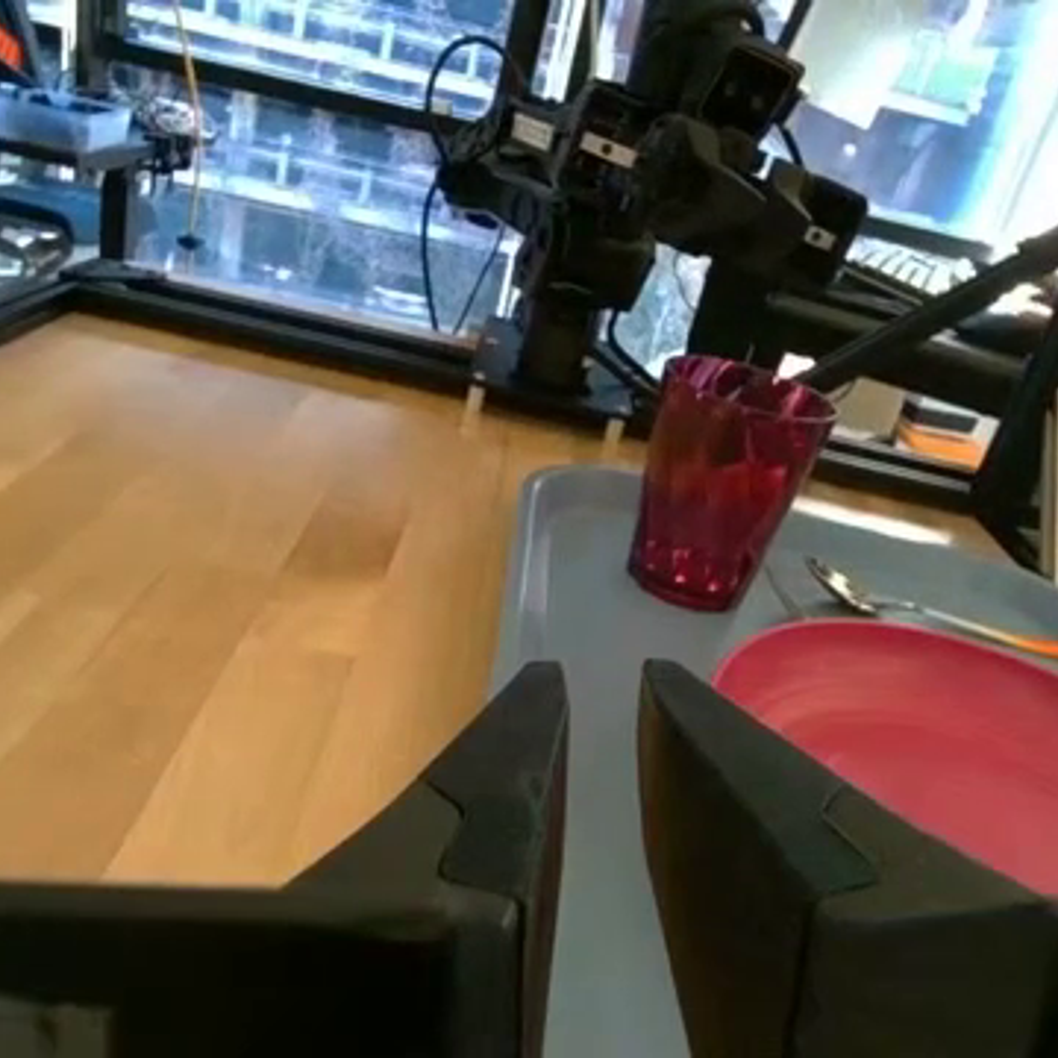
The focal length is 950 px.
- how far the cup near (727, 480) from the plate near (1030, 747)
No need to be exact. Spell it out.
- eighteen centimetres
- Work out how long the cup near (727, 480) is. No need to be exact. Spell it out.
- thirteen centimetres
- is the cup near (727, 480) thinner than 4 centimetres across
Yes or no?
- no
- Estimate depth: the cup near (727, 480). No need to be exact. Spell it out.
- forty-six centimetres
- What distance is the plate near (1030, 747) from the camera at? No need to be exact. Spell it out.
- forty-three centimetres
